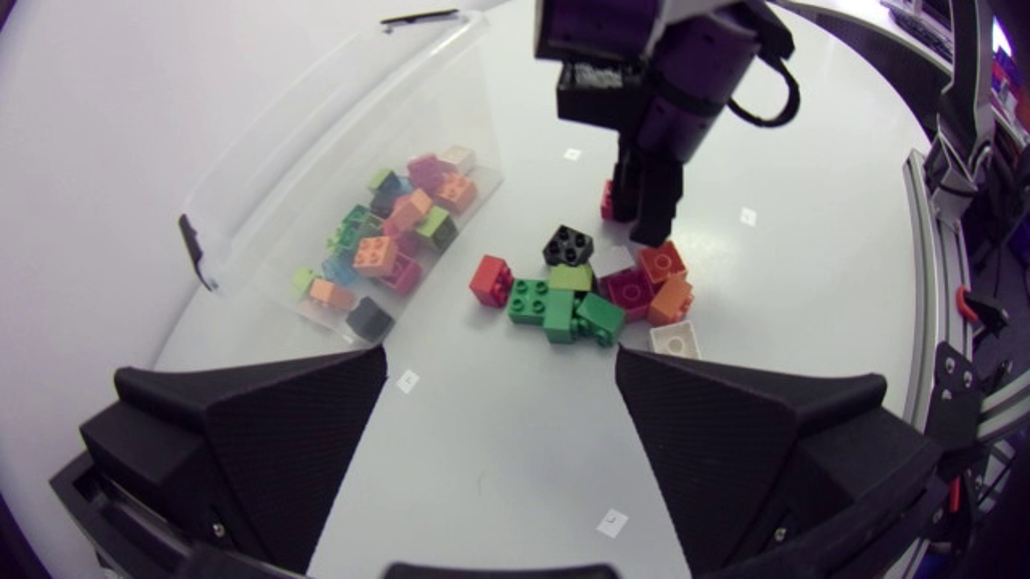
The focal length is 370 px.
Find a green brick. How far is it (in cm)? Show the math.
Location: (527, 299)
Edge pixels: (525, 321), (529, 280)
Size in pixels = sqrt((529 - 525)^2 + (321 - 280)^2) = 41 px
Actual size ≈ 3.3 cm
Depth = focal length * actual size / size in pixels = 370 * 3.3 / 41 = 29.8 cm
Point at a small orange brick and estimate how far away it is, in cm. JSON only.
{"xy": [333, 296], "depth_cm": 24.9}
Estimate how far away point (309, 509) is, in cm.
5.6
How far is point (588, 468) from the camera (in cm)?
22.1
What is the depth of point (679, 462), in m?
0.065
